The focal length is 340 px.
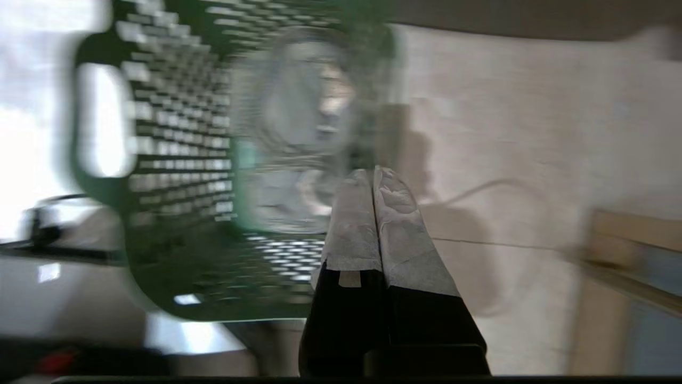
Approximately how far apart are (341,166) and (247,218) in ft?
0.661

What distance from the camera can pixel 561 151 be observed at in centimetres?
63.7

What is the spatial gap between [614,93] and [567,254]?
311 millimetres

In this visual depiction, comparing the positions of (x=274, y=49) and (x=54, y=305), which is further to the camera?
(x=274, y=49)

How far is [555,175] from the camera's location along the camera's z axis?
64.1cm

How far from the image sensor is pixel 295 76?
0.564 meters

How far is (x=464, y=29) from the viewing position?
1.965 feet

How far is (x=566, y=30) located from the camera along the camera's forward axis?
0.581 metres

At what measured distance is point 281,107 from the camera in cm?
57.8

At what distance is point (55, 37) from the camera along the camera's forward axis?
2.009 ft

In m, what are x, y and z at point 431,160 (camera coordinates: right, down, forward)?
(0.170, -0.059, 0.639)

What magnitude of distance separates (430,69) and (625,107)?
0.374m

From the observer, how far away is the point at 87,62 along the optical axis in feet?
0.989

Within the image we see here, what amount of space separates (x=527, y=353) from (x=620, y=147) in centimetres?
43.0

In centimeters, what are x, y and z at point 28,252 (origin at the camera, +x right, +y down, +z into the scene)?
(-36.8, 7.1, 40.3)

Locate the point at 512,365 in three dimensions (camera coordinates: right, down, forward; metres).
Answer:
(0.337, 0.338, 0.666)

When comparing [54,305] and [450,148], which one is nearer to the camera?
[54,305]

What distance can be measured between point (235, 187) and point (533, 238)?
0.572 m

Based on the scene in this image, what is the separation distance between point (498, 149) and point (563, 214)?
0.179m

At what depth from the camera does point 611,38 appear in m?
0.602

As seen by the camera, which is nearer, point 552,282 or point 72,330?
point 72,330
